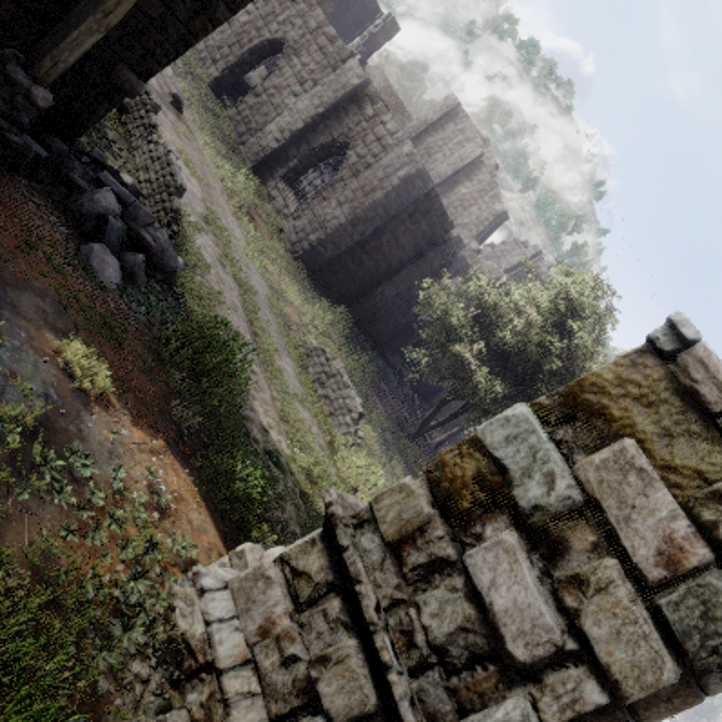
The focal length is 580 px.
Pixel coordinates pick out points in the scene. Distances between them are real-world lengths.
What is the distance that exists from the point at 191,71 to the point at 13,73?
20173 millimetres

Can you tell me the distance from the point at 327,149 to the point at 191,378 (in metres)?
16.9

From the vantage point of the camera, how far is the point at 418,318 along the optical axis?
30859 mm

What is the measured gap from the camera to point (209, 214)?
50.0 feet

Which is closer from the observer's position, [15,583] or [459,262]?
[15,583]

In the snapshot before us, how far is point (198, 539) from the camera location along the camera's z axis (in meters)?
7.28

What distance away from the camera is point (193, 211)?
1476cm

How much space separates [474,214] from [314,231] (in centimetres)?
2377

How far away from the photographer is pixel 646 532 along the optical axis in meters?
4.58

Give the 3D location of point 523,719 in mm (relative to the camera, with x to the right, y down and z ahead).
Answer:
(1325, 2922, 4418)

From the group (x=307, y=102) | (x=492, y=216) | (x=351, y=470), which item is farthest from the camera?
(x=492, y=216)

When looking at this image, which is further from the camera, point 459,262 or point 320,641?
point 459,262

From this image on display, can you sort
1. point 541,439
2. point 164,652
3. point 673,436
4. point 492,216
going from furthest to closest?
point 492,216, point 164,652, point 541,439, point 673,436

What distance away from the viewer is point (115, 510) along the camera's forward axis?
6.18 m

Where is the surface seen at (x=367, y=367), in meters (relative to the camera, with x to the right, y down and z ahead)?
(0.27, 0.31, 21.95)

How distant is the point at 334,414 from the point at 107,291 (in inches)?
281

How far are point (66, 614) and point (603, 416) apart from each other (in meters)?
5.14

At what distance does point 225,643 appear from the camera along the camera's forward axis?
19.4 ft

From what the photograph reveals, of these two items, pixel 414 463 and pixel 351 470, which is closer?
pixel 351 470

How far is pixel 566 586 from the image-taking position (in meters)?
4.68

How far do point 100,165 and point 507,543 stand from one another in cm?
1006

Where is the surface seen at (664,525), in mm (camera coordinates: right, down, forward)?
(2490, 1348, 4542)

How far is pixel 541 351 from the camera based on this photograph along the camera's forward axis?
692 inches
